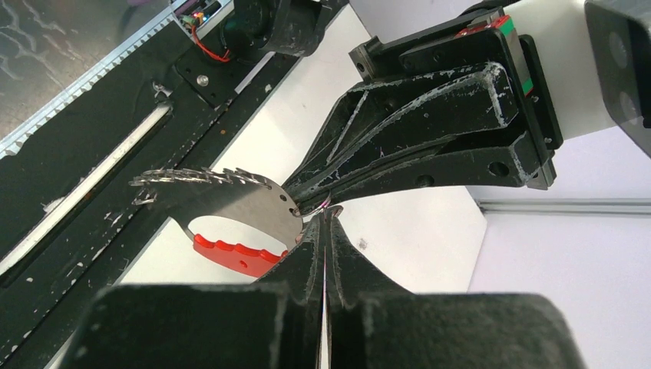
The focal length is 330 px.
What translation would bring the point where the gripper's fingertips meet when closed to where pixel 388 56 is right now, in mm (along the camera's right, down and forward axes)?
(33, -83, 21)

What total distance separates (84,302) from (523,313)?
0.433m

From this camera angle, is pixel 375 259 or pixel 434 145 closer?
pixel 434 145

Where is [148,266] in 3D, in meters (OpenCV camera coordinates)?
(-0.206, 0.094, 0.377)

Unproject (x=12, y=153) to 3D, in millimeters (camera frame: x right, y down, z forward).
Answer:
(-293, -29, 304)

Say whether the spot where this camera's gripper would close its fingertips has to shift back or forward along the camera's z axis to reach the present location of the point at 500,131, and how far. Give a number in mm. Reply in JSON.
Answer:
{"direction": "back", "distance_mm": 23}

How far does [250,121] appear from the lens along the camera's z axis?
47.2 centimetres

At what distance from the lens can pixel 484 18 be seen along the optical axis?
12.0 centimetres

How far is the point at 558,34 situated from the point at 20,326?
447mm

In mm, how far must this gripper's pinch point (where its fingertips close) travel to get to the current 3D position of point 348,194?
23

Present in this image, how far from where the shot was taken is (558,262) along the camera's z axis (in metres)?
0.761

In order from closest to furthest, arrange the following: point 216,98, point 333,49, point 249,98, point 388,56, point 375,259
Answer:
point 388,56 < point 216,98 < point 249,98 < point 333,49 < point 375,259

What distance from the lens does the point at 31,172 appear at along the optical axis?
1.014 ft

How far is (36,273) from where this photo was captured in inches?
12.22

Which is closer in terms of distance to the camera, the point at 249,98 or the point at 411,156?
the point at 411,156

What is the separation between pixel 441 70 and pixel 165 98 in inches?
13.92

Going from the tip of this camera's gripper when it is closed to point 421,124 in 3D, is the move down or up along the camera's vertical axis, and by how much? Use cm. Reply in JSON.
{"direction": "up", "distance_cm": 4.1}

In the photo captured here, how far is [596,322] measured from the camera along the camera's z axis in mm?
648

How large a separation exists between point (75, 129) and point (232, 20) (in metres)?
0.213

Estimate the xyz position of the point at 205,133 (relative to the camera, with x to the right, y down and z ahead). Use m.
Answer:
(-0.160, -0.066, 0.428)

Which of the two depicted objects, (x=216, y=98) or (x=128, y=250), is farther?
(x=216, y=98)

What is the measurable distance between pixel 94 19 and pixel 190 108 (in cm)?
12.8

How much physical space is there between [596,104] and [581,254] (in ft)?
2.648

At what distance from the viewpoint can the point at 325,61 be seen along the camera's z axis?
567mm

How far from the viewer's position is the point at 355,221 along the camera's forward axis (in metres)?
0.598

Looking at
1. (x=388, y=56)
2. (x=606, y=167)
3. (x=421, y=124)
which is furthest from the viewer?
(x=606, y=167)

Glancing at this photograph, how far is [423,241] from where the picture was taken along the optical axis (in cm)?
73.5
